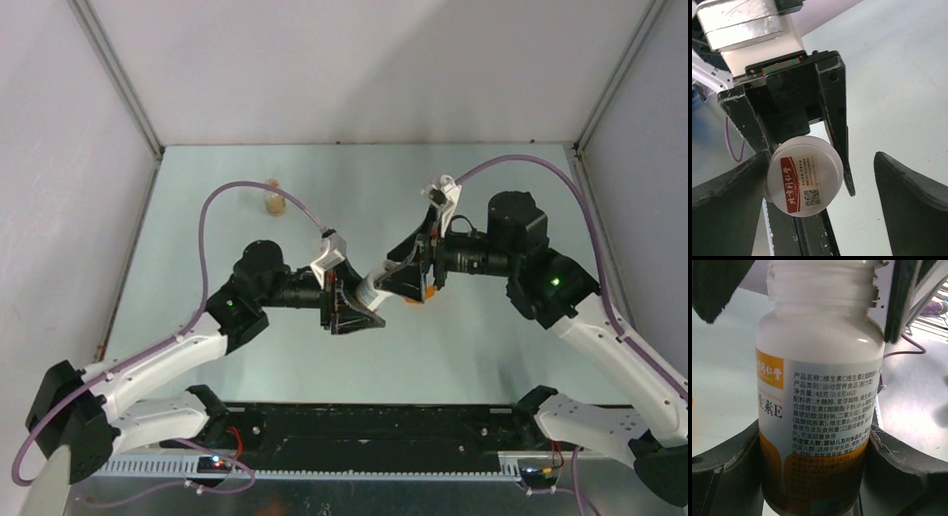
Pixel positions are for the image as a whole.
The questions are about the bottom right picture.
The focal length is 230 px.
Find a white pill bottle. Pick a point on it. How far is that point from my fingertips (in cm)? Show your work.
Where the fingertips would meet: at (814, 417), depth ≈ 14.9 cm
White pill bottle: at (819, 393), depth ≈ 7.6 cm
Forward = object depth − fingertip depth = 7.6 − 14.9 = -7.3 cm
Right of the fingertips ≈ 0.2 cm
Down from the fingertips ≈ -1.7 cm
Total distance = √(forward² + right² + down²) = √((-7.3)² + 0.2² + (-1.7)²) = 7.5 cm
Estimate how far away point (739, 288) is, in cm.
61.2
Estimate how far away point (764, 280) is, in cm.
66.6
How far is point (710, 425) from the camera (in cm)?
37.4
